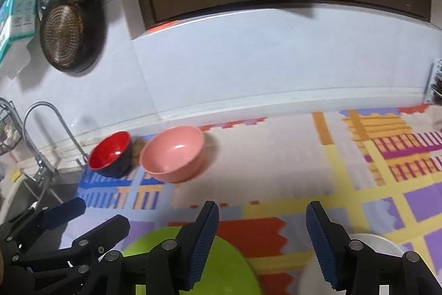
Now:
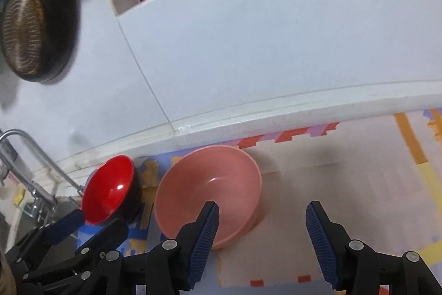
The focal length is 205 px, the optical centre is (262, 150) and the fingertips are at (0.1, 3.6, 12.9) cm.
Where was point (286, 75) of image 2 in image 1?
[230, 84]
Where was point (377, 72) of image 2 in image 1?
[296, 82]
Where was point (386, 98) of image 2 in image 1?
[305, 101]
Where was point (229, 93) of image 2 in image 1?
[195, 95]
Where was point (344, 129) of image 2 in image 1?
[270, 121]
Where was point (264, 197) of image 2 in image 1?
[207, 158]
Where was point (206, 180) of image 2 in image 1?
[173, 148]
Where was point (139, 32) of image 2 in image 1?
[144, 52]
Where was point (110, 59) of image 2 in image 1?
[123, 66]
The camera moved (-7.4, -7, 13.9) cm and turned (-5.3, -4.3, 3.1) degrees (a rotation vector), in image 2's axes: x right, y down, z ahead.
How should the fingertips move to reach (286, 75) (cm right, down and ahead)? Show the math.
Match in image 1: (230, 84)
Lens distortion: too large to triangulate
Depth by eye ~ 25.2 cm
Right of the camera ~ 3.2 cm
Down from the camera ~ -9.7 cm
From the fingertips = (right, down, depth) - fingertips = (3.2, -9.7, 25.2) - (0.1, 3.6, 12.9) = (3.1, -13.3, 12.3) cm
Between the fingers? no
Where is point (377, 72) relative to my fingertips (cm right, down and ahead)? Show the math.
Match in image 1: (296, 82)
Lens distortion: too large to triangulate
Depth by eye ~ 24.9 cm
Right of the camera ~ 16.9 cm
Down from the camera ~ -11.3 cm
From the fingertips = (right, down, depth) - fingertips = (16.9, -11.3, 24.9) - (0.1, 3.6, 12.9) = (16.8, -14.9, 12.0) cm
Between the fingers? no
